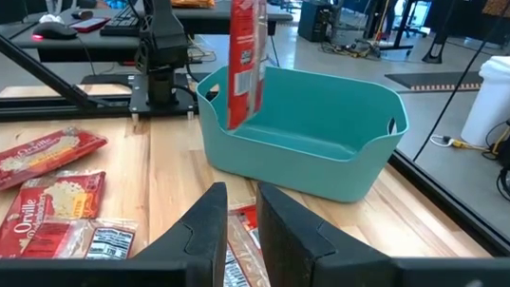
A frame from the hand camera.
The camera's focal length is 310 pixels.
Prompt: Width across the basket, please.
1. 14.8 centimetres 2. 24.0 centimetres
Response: 2.

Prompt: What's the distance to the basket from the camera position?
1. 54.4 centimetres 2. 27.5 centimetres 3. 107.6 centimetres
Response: 1.

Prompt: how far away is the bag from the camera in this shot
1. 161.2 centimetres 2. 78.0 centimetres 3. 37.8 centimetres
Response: 3.

